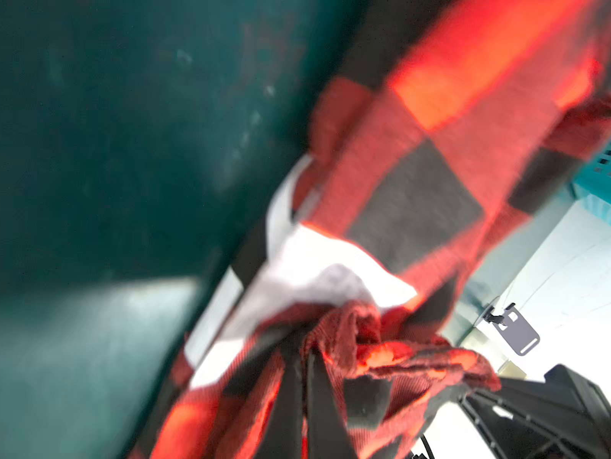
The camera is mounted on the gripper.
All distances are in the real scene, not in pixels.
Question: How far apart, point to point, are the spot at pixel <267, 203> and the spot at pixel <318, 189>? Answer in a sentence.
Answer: Between the spot at pixel <267, 203> and the spot at pixel <318, 189>, the distance is 2.0 cm.

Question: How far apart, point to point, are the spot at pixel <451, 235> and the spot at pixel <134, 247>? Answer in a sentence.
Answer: Between the spot at pixel <451, 235> and the spot at pixel <134, 247>, the distance is 10.3 cm.

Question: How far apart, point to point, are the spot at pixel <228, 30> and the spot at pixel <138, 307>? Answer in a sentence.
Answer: Between the spot at pixel <228, 30> and the spot at pixel <138, 307>, the distance is 7.4 cm.

